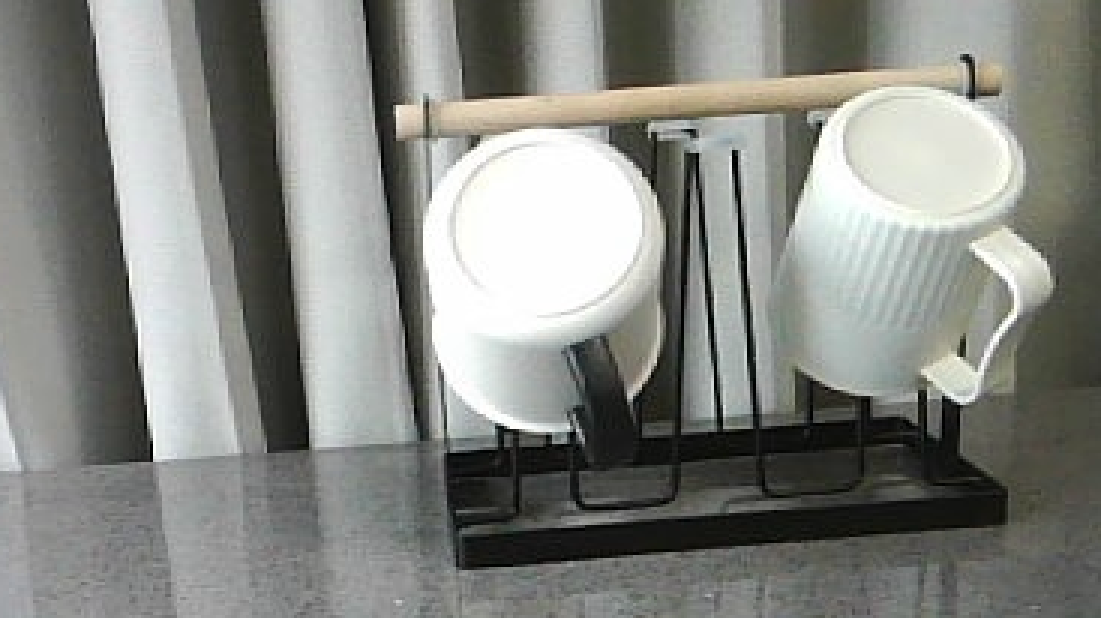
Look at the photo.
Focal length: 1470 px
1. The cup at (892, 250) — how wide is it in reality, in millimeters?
About 96 mm across.
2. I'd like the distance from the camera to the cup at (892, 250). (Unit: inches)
Close to 21.0 in.
